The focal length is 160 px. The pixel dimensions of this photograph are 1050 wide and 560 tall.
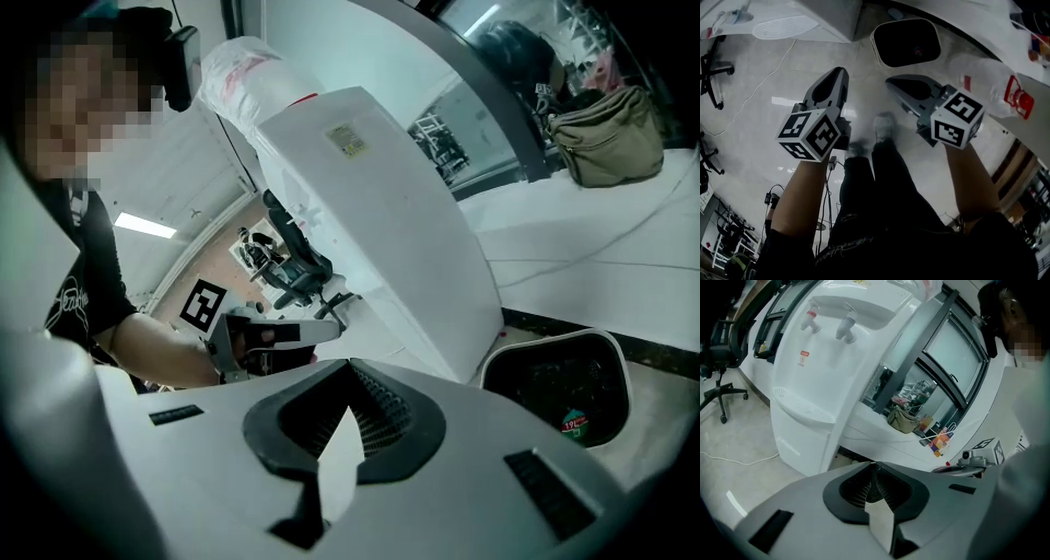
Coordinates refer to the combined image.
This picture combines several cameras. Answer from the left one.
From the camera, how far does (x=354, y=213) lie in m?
0.269

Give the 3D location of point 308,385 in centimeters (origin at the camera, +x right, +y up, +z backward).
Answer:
(-2.1, -5.3, -7.0)

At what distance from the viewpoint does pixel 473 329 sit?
38.8 centimetres

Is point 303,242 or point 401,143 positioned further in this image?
point 303,242

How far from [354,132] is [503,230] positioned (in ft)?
1.298

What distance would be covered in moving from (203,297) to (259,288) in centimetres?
361.2

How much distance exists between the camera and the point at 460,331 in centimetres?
36.8

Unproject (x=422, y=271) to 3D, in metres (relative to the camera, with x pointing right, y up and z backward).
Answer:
(0.138, 0.008, -0.317)

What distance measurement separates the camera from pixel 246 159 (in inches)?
85.70

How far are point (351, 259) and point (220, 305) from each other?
1.223 ft

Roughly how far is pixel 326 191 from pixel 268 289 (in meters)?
3.232

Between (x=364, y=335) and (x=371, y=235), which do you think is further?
(x=364, y=335)

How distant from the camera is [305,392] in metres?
0.065

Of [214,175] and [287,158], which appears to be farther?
[214,175]

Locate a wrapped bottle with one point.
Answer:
(247, 67)

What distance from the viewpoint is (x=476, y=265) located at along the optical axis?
1.232 ft

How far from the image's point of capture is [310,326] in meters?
0.172

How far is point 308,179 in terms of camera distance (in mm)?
243
